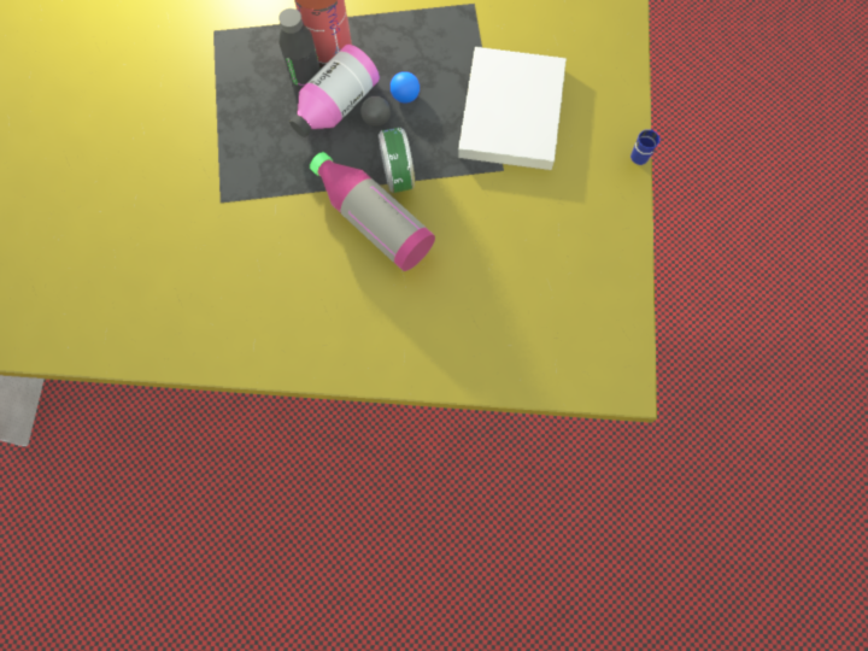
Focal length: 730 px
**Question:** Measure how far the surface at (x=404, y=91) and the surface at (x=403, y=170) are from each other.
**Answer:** 15.2 centimetres.

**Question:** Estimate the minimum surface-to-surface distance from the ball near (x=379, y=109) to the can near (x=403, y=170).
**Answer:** 3.6 centimetres.

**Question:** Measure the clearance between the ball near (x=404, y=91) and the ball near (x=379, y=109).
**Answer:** 1.6 centimetres.

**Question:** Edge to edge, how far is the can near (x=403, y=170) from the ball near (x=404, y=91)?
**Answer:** 6.9 centimetres.

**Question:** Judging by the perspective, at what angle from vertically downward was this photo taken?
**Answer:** 18°.

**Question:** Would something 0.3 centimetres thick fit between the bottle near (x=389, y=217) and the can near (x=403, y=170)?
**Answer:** Yes.

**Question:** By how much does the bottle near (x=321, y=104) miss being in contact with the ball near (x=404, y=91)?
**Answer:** 1.8 centimetres.

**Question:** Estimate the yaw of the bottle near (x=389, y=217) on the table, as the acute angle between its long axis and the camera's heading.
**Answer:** 45°.

